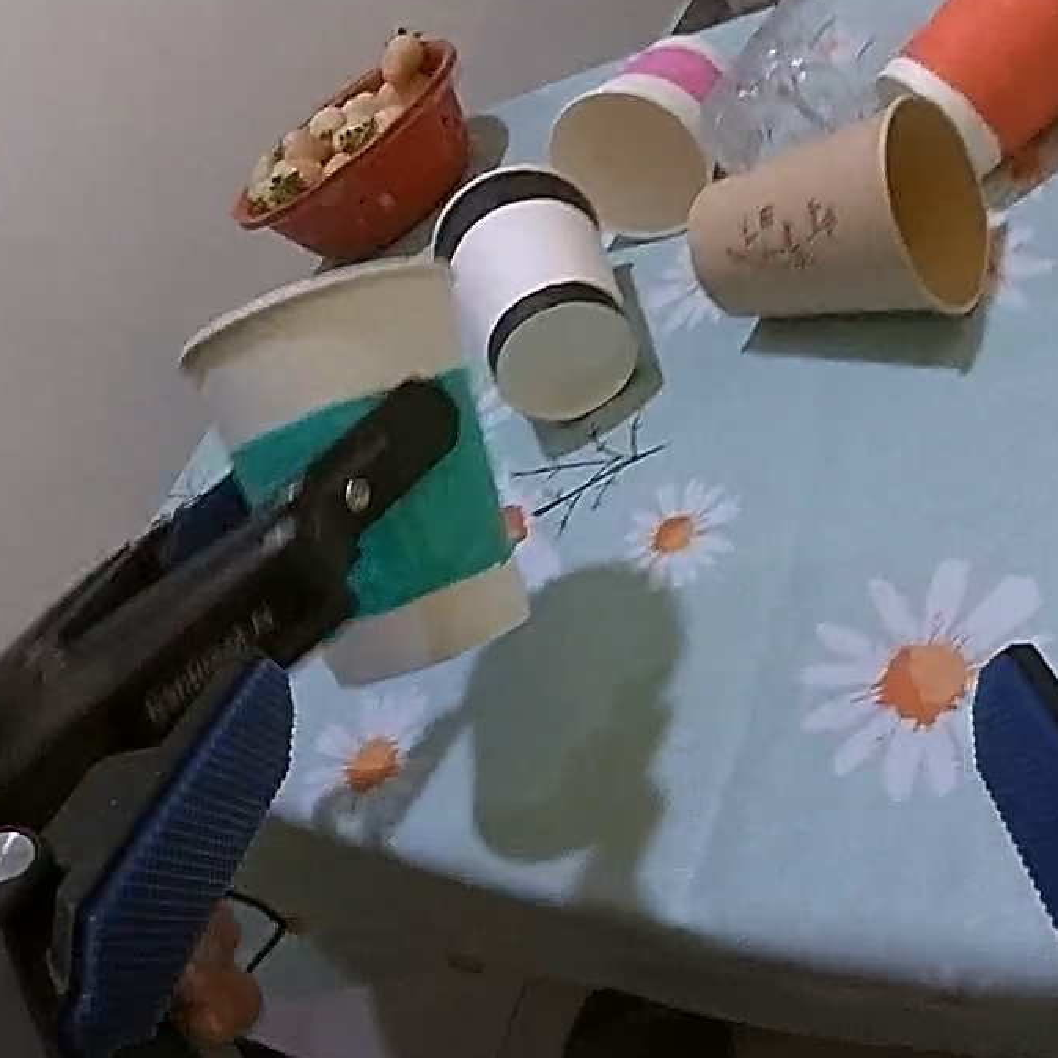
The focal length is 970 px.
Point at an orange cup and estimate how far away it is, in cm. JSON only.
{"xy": [1043, 19], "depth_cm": 29.8}
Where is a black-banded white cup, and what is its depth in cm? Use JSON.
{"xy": [536, 290], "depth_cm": 34.8}
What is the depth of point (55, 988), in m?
0.06
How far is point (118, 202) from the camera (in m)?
0.80
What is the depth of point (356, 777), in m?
0.30
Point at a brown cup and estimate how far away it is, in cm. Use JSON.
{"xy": [868, 217], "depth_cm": 27.1}
